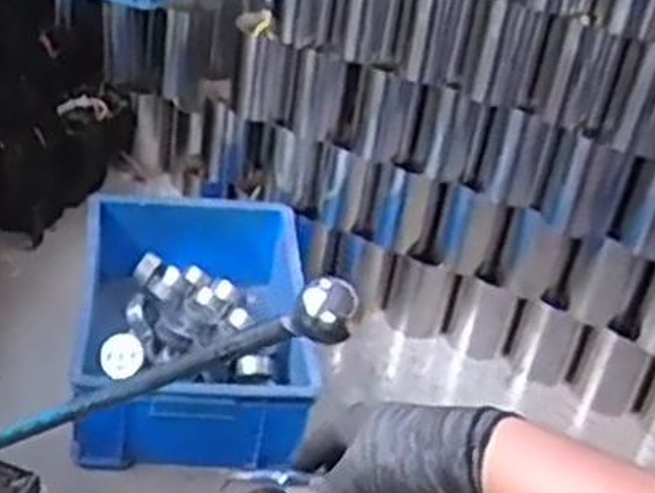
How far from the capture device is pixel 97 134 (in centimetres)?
159.3

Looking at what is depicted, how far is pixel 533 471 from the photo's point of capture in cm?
59.7

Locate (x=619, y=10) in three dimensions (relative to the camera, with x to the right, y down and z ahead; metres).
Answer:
(0.314, -0.259, 1.172)

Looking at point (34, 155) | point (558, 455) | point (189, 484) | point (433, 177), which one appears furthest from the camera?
point (34, 155)

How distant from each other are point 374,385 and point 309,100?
40.6 cm

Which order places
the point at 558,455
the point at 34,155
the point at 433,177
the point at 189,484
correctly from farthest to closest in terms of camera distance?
the point at 34,155, the point at 433,177, the point at 189,484, the point at 558,455

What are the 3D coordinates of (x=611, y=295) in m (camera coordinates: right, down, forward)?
(0.349, 0.061, 1.343)

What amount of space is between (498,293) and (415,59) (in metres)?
0.343

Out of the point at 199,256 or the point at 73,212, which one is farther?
the point at 73,212

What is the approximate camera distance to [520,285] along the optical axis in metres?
1.408

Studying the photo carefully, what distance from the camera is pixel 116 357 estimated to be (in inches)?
47.34

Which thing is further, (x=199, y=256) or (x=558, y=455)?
(x=199, y=256)

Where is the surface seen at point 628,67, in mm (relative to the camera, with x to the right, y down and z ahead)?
(335, -203, 1214)

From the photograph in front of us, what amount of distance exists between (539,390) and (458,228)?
25.0 centimetres

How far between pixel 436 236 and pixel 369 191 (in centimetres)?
11.1

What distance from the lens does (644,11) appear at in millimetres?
1151

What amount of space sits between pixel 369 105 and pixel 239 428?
474 mm

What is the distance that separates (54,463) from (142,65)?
782 millimetres

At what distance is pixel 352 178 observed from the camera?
1445 mm

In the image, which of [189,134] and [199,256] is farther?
[189,134]

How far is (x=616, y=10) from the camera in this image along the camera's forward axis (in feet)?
3.864

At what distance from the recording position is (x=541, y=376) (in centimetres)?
145.8

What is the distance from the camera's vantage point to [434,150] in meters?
1.364
